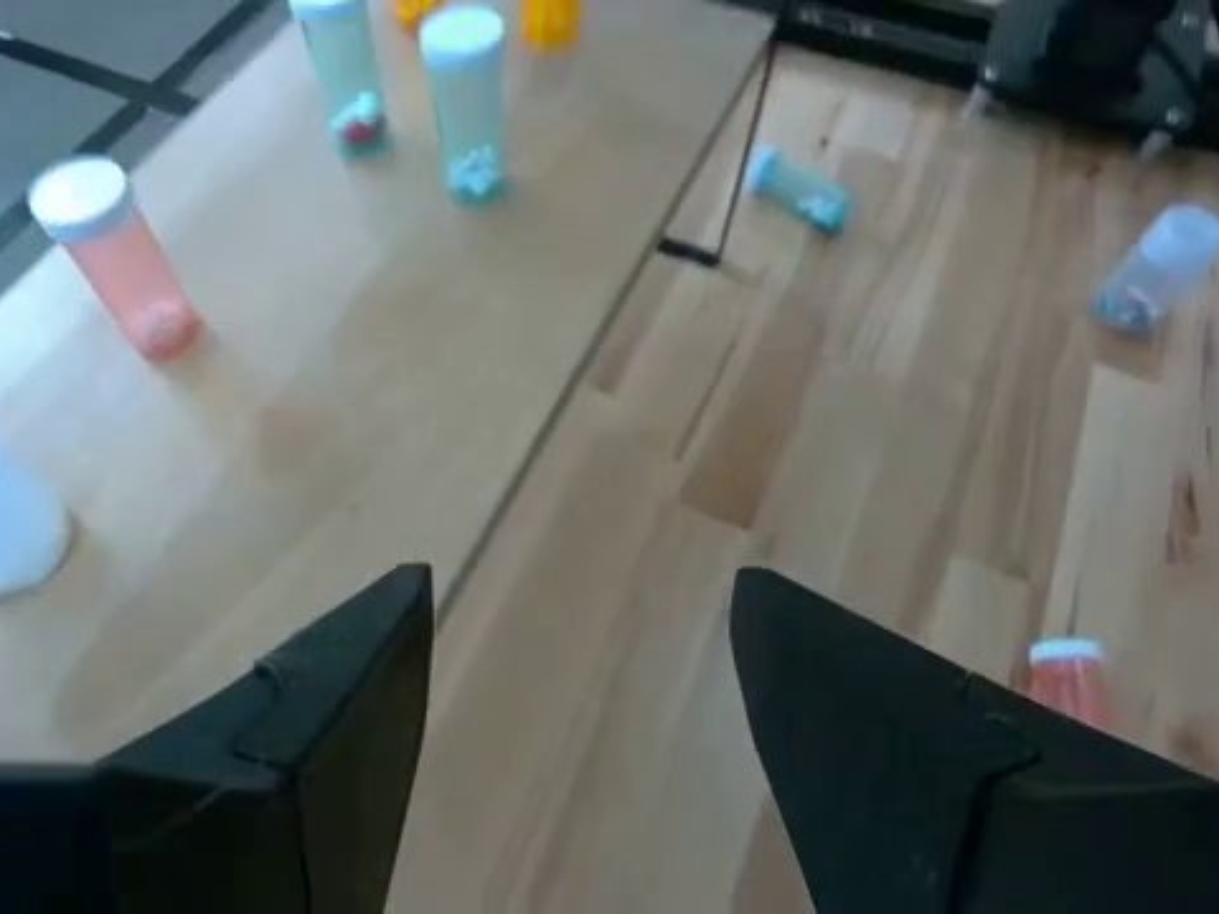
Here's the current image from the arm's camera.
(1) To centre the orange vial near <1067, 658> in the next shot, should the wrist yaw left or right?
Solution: Right.
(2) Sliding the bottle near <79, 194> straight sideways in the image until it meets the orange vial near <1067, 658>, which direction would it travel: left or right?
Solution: Right.
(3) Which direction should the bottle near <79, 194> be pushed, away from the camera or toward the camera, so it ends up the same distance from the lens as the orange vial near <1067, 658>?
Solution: Away from the camera.
